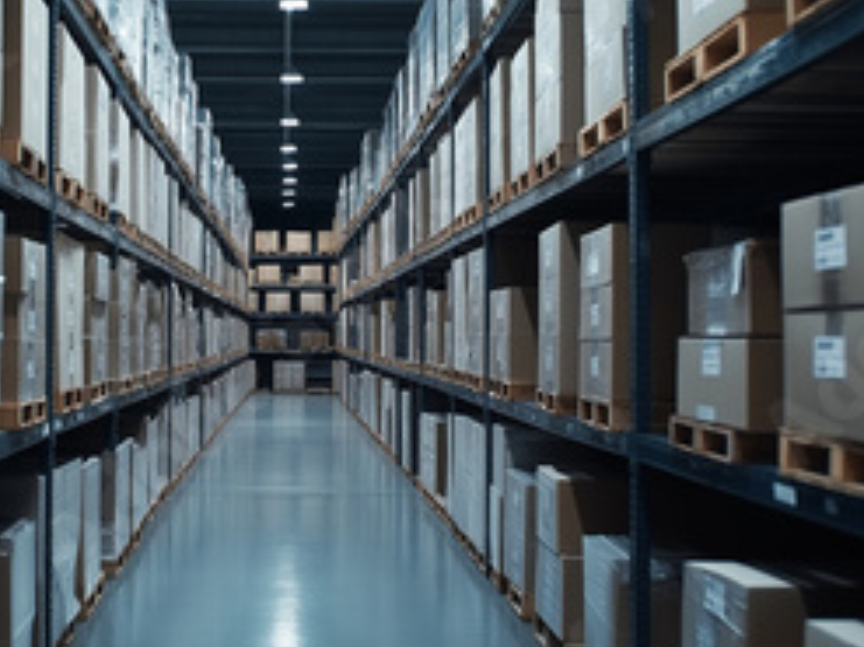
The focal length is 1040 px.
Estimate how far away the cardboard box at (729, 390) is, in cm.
279.5
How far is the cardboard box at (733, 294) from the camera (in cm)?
284.8
